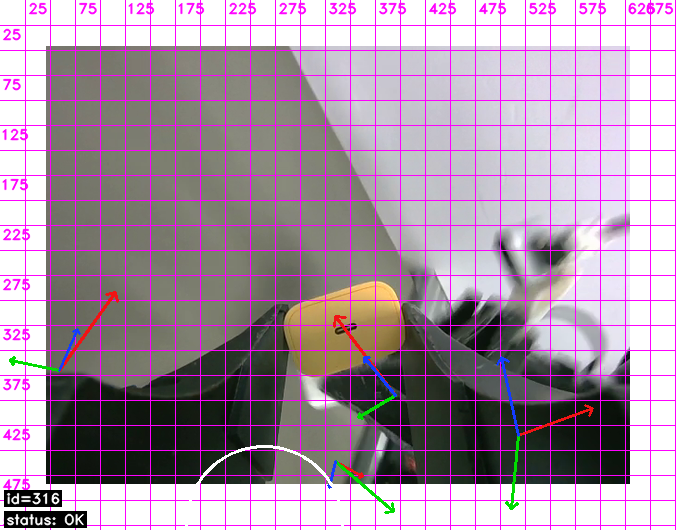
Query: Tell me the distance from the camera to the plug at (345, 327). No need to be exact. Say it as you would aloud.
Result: thirteen centimetres
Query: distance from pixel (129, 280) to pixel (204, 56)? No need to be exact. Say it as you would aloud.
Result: seventeen centimetres
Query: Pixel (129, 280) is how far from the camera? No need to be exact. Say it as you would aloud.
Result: twenty-one centimetres
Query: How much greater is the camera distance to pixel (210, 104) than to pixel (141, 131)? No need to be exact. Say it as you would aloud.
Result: four centimetres
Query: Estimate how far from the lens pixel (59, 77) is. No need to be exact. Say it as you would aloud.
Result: nineteen centimetres
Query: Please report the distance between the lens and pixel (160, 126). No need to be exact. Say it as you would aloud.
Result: twenty-four centimetres
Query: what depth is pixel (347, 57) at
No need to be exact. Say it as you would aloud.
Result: thirty-eight centimetres
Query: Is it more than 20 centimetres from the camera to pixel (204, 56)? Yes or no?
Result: yes
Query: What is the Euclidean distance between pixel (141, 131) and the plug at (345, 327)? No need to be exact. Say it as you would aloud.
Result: nineteen centimetres
